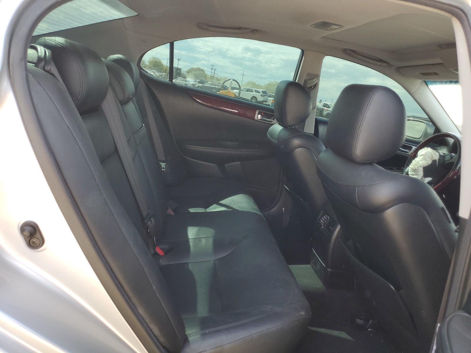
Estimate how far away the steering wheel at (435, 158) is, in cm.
190.9
